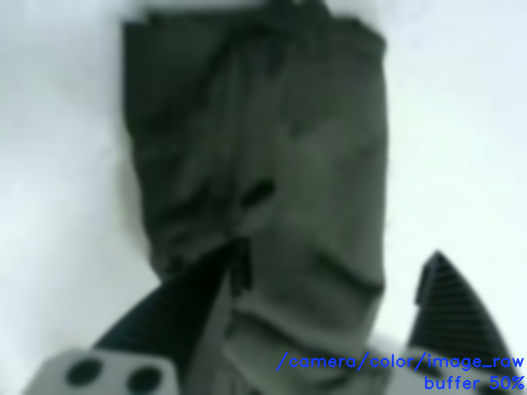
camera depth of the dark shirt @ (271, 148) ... 217 mm
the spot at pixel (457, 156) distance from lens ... 234 mm
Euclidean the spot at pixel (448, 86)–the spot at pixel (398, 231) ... 94 mm
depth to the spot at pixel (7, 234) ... 218 mm
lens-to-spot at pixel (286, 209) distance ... 221 mm
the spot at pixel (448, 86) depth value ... 223 mm
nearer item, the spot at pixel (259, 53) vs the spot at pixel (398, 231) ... the spot at pixel (259, 53)
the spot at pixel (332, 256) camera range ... 231 mm
